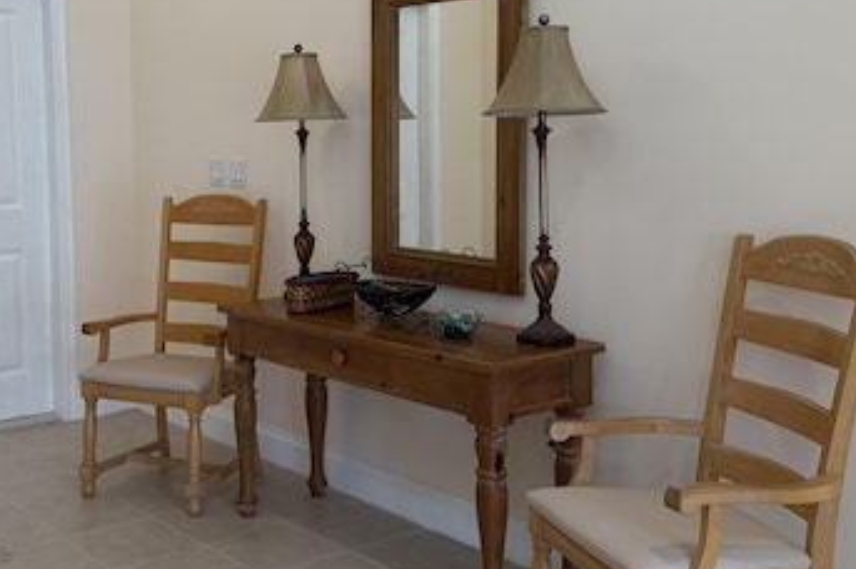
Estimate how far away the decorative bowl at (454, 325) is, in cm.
321.1
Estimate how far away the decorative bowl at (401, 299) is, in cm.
345.9
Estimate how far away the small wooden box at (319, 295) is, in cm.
369.3
